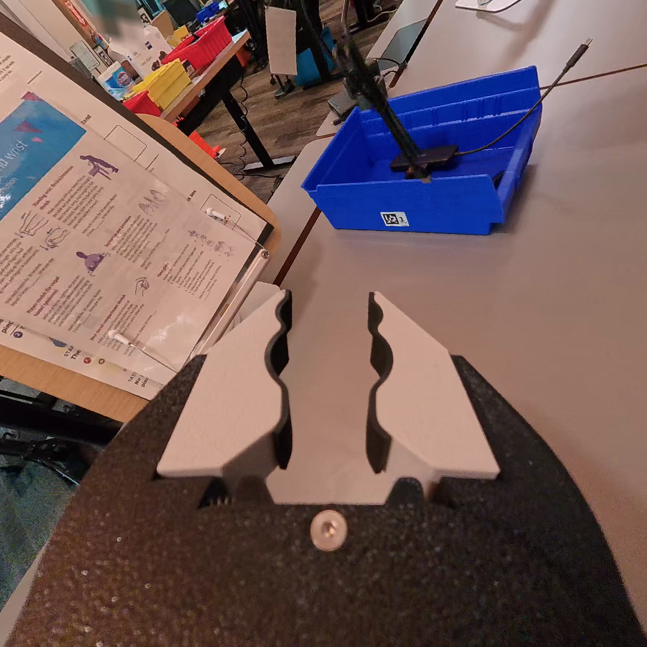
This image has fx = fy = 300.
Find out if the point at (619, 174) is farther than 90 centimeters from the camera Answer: no
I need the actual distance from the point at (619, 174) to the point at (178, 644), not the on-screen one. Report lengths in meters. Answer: Around 0.563 meters.
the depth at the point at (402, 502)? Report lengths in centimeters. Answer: 5.6 centimeters from the camera.
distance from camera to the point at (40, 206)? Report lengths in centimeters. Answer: It's roughly 32.2 centimeters from the lens.
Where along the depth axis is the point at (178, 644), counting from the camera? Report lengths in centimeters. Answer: Depth: 3.9 centimeters.
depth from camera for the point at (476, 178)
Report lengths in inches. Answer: I'd say 13.0 inches.
